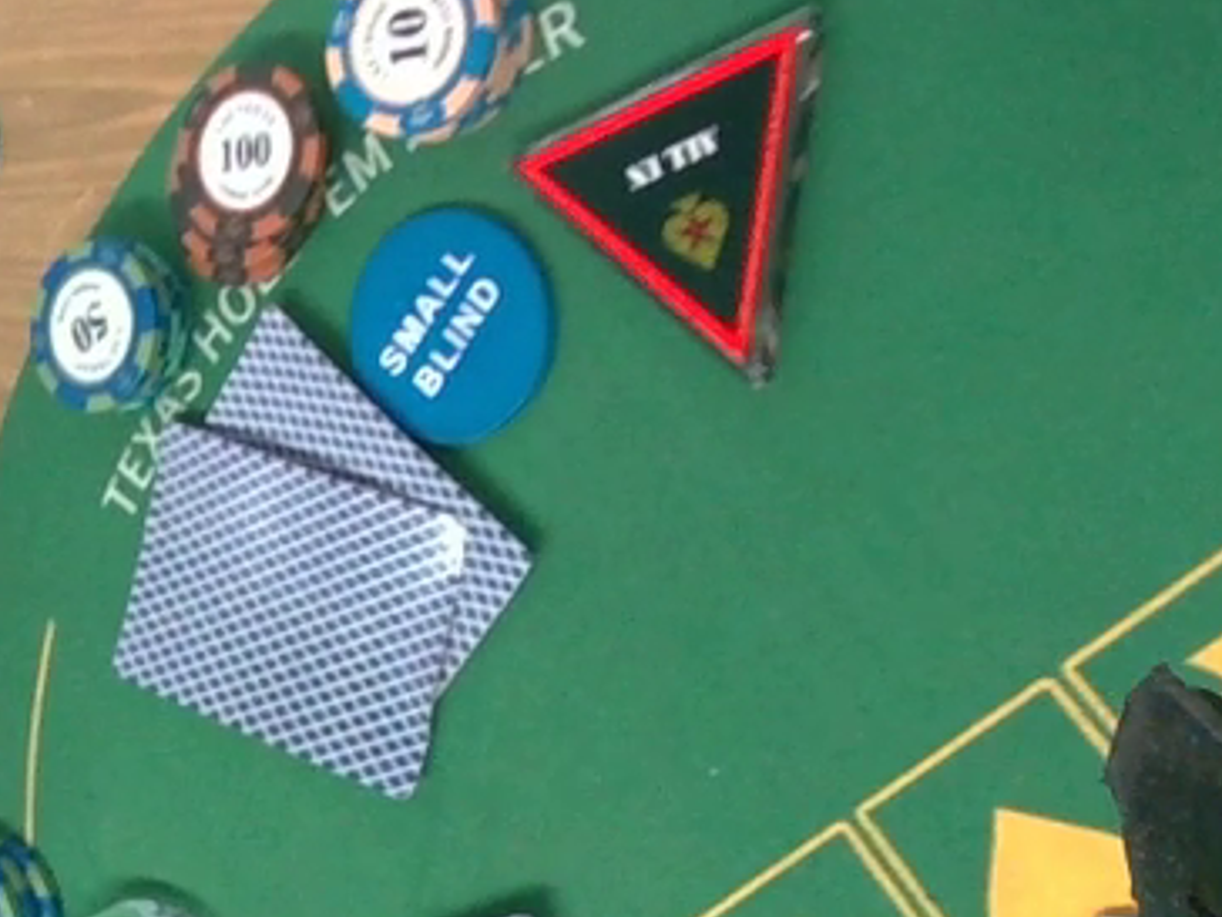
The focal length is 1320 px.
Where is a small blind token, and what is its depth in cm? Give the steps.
Position in the image: (454, 307)
Endpoints: (379, 398), (526, 250)
Span in the image = sqrt((526 - 379)^2 + (398 - 250)^2) = 209 px
Physical span: about 4.5 cm
Distance = focal length * physical span / span in the image = 1320 * 4.5 / 209 = 28.4 cm
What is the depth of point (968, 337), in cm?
22.8
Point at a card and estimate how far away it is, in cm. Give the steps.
Position in the image: (290, 602)
Endpoints: (245, 733), (335, 480)
Span in the image = sqrt((335 - 245)^2 + (733 - 480)^2) = 269 px
Physical span: about 6.1 cm
Distance = focal length * physical span / span in the image = 1320 * 6.1 / 269 = 29.9 cm
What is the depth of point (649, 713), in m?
0.253
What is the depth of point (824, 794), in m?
0.237
